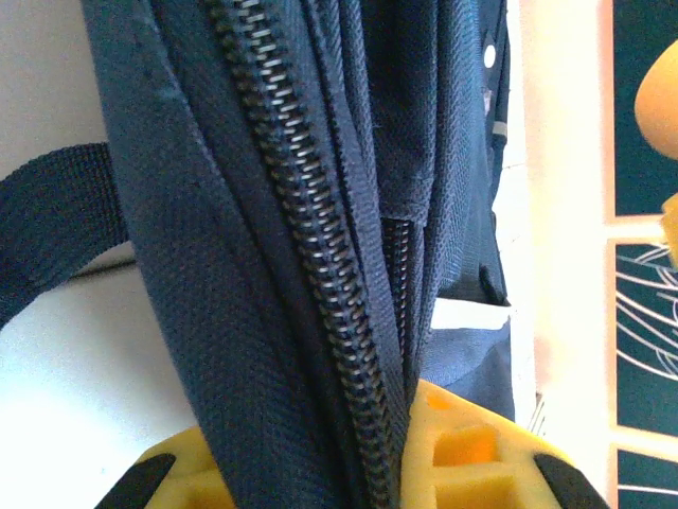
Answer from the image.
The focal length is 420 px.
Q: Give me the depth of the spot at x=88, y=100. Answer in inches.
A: 5.6 in
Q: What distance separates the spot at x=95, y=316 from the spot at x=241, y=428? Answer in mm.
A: 113 mm
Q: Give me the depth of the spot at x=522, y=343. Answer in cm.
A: 64.5 cm
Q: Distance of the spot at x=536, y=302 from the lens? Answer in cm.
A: 71.4 cm
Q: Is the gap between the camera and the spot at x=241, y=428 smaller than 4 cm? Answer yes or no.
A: no
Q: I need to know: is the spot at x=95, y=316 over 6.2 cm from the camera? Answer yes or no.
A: yes
